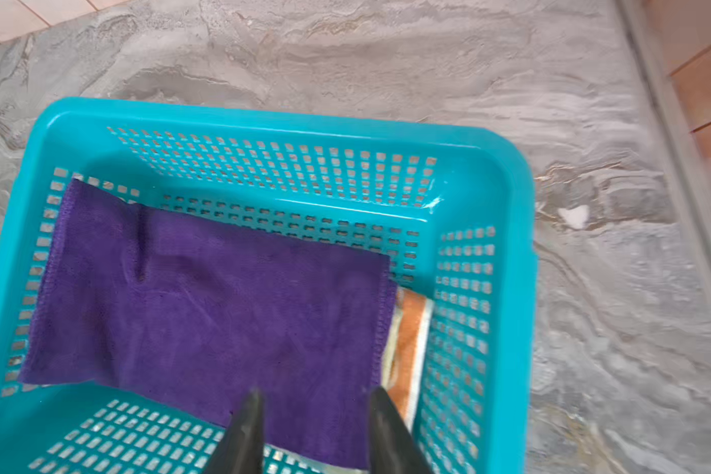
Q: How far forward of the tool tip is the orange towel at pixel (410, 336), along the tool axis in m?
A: 0.119 m.
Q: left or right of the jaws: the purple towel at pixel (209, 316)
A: Left.
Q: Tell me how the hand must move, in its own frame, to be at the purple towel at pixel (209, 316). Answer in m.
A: Left: 0.077 m, down: 0.092 m, forward: 0.135 m.
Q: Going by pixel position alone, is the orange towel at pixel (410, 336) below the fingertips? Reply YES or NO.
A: NO.
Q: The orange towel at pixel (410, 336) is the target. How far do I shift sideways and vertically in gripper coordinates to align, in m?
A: Right: 0.070 m, down: 0.097 m.
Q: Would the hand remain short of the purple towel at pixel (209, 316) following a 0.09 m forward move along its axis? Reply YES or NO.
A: YES.
